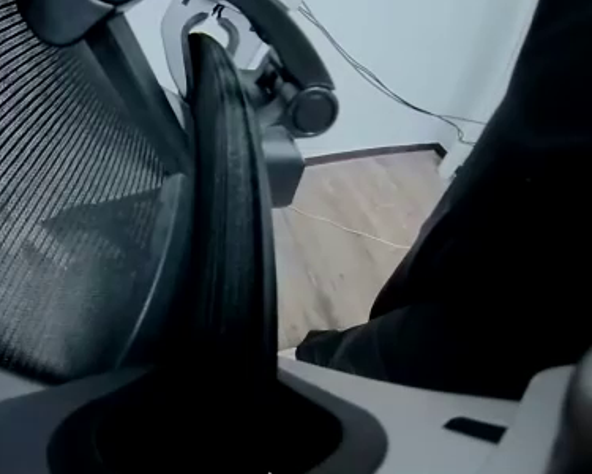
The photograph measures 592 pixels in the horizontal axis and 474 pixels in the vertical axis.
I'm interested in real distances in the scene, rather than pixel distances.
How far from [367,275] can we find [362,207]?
484 mm

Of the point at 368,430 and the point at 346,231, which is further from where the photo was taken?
the point at 346,231

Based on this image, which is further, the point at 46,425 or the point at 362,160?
the point at 362,160

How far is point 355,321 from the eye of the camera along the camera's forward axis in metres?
1.247

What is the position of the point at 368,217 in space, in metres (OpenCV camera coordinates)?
(0.482, -0.130, 1.639)

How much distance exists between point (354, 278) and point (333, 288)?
0.148 meters

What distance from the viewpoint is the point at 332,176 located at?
5.685 ft

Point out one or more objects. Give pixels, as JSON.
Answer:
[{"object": "mesh backrest", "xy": [90, 252]}]

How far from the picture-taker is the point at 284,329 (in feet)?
3.615

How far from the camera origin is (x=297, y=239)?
4.533 feet

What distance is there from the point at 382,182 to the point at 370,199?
10.08 inches

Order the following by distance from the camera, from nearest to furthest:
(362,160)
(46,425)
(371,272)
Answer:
(46,425) < (371,272) < (362,160)

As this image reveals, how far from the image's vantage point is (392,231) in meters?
1.647

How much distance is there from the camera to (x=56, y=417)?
3.3 centimetres

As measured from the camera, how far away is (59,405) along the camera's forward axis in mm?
39

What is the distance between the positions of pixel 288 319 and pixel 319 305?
0.188 meters

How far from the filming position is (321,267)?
133.8cm

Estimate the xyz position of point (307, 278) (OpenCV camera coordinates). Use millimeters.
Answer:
(62, 219, 1278)
